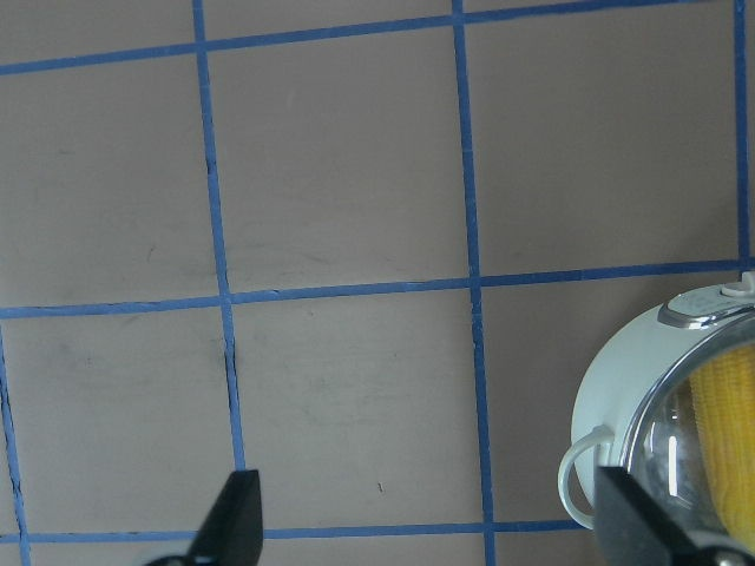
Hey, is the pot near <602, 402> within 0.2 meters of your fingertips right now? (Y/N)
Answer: N
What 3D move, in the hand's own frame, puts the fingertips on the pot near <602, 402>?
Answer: right: 0.161 meters / down: 0.063 meters / forward: 0.261 meters
